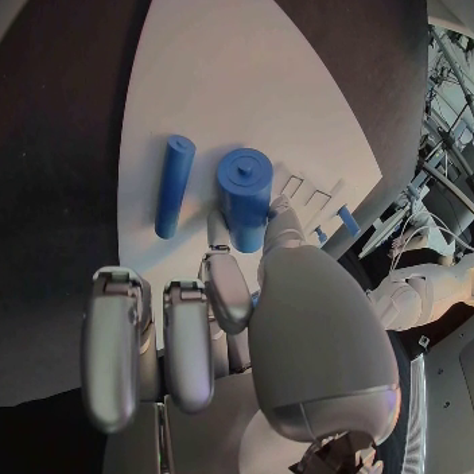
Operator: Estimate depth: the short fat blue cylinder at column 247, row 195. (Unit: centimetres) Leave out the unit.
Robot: 9.3
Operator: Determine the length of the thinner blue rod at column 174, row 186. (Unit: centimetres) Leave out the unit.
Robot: 4.8
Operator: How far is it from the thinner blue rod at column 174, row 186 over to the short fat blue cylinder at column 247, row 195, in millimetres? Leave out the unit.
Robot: 38
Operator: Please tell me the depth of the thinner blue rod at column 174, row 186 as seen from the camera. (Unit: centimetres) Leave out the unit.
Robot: 8.2
